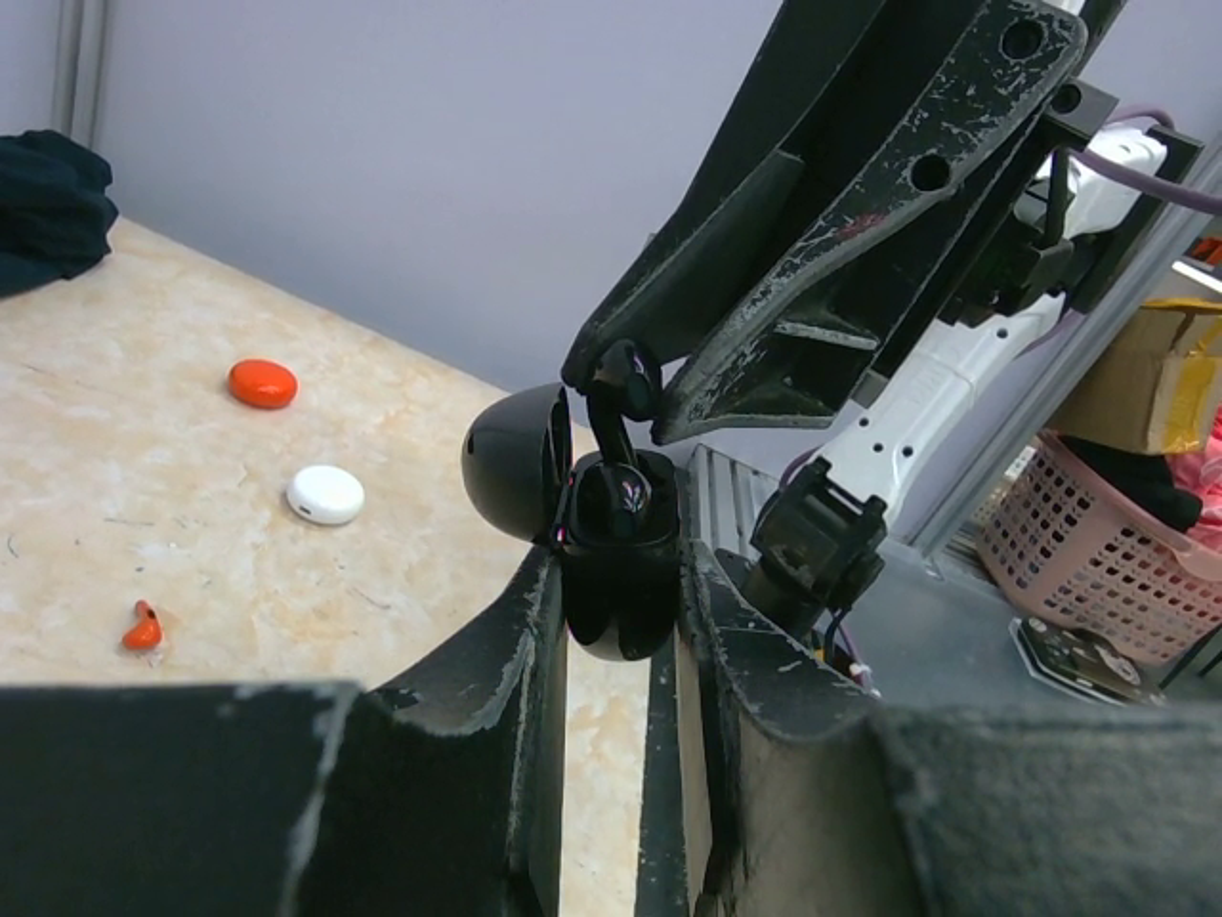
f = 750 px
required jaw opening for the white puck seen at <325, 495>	48 millimetres.
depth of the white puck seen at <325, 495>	489 millimetres.
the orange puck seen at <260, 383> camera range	562 millimetres.
